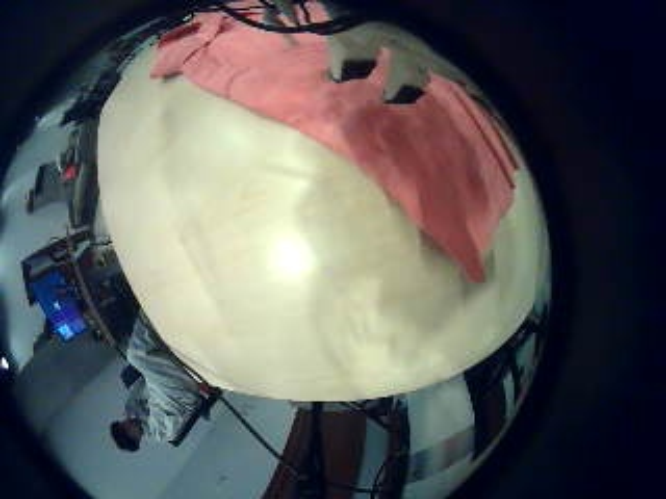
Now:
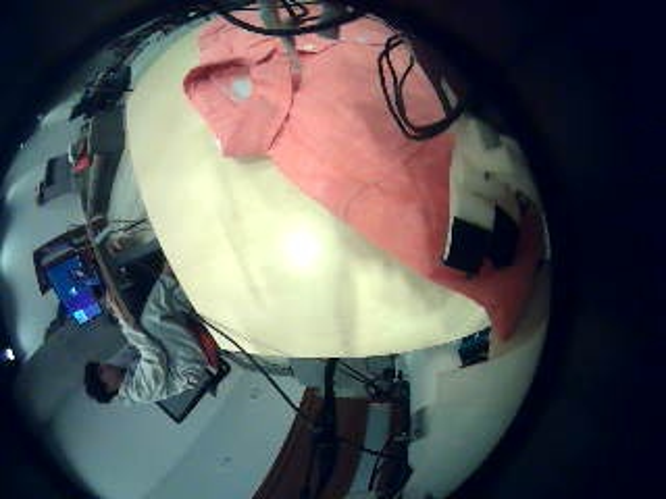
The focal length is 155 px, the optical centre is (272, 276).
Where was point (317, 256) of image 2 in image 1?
[293, 293]
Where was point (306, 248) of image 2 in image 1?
[278, 282]
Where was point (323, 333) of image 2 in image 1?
[307, 379]
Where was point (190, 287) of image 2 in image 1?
[157, 319]
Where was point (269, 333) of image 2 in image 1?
[244, 374]
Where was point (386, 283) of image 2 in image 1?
[388, 326]
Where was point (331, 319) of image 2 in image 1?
[316, 365]
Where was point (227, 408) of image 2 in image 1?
[220, 428]
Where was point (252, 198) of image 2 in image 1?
[205, 215]
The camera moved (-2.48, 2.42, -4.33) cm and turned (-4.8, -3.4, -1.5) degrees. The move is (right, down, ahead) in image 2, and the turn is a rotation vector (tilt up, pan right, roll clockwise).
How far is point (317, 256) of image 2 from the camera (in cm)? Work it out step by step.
Same point in image 1: (293, 293)
Lens distortion: small
With the camera's turn undone = (293, 293) rotated by (4.8, 3.4, 1.5) degrees = (302, 281)
Shift in y = 281 − 256 = 25 px
Pixels from centre = 281 − 276 = 5 px
Depth = (focal length × move down − pixels from centre × move ahead) / shift = (155 × 2.42 − 5 × (-4.33)) / 25 = (375.1 − (-21.65)) / 25 = 396.75 / 25 = 15.9 cm
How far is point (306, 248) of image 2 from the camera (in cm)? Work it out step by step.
Same point in image 1: (278, 282)
Lens distortion: small
With the camera's turn undone = (278, 282) rotated by (4.8, 3.4, 1.5) degrees = (287, 269)
Shift in y = 269 − 248 = 21 px
Pixels from centre = 269 − 276 = -7 px
Depth = (focal length × move down − pixels from centre × move ahead) / shift = (155 × 2.42 − (-7) × (-4.33)) / 21 = (375.1 − 30.31) / 21 = 344.79 / 21 = 16.4 cm
